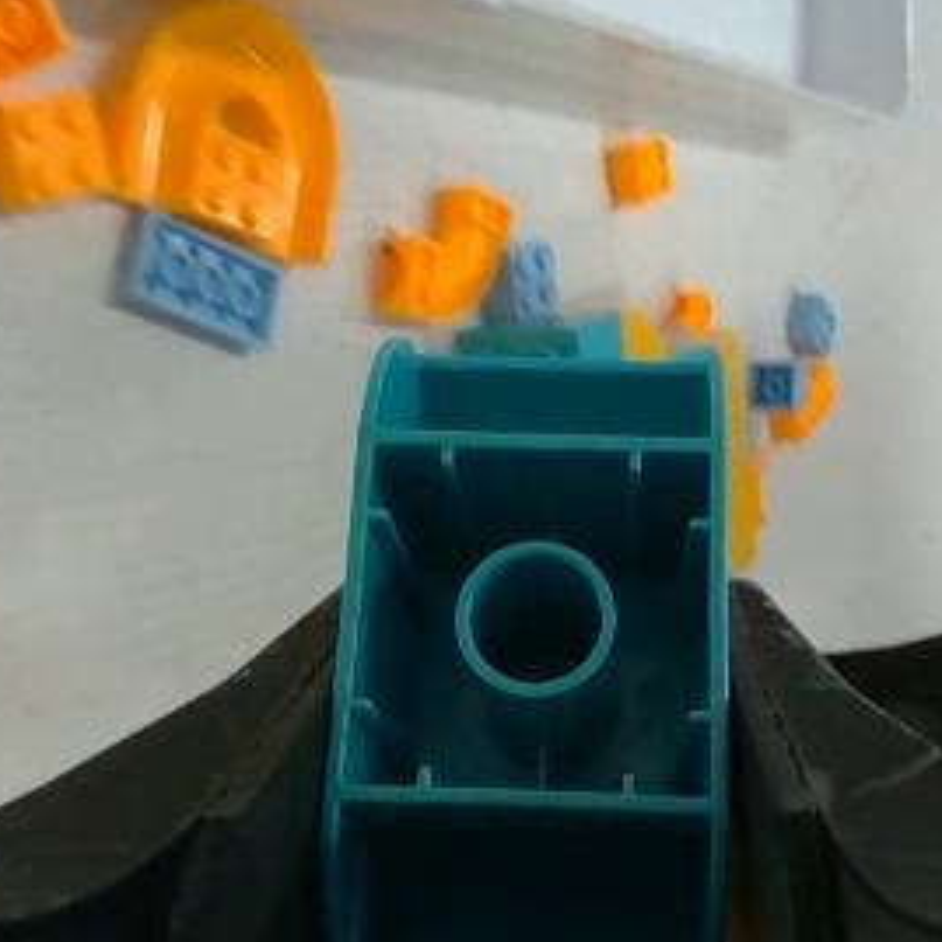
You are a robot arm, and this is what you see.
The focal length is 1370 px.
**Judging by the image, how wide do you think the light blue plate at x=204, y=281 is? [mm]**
Something like 18 millimetres.

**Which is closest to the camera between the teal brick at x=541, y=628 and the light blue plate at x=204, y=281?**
It looks like the teal brick is nearer.

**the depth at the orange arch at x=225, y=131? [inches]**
It's about 9.4 inches away.

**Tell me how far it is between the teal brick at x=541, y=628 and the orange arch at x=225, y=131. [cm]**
Somewhere around 14.2 centimetres.

